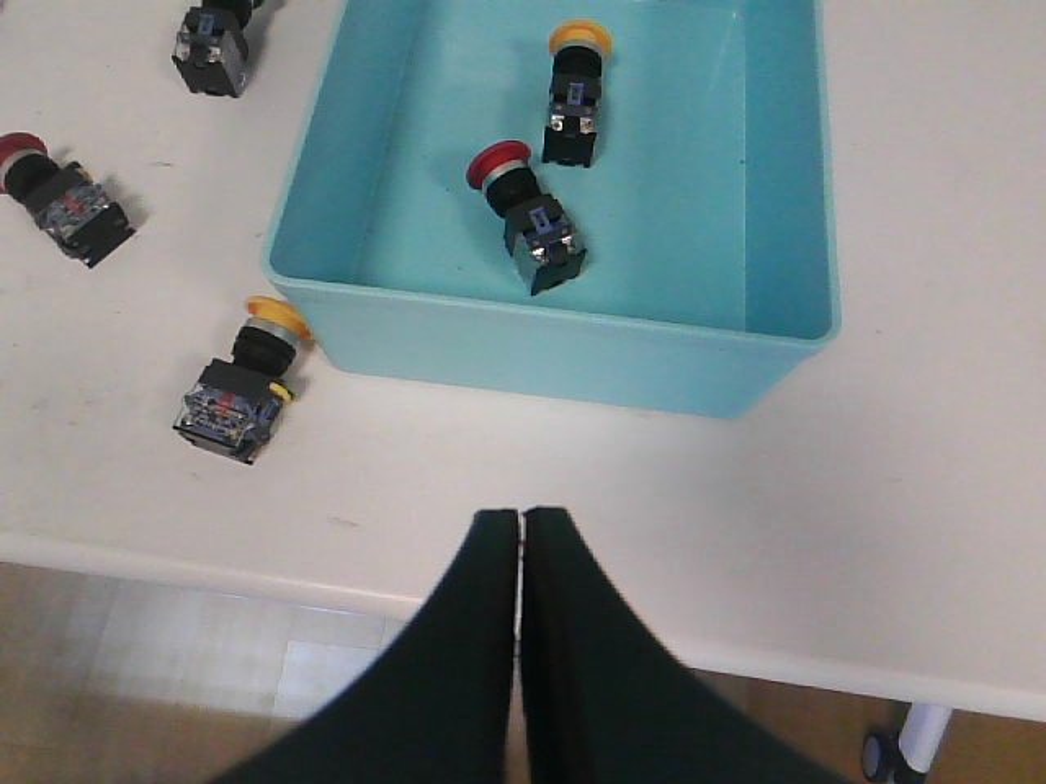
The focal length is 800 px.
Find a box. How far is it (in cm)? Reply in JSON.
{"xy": [703, 298], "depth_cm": 44.9}
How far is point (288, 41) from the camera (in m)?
0.532
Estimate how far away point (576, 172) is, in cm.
48.3
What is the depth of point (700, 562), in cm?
39.4
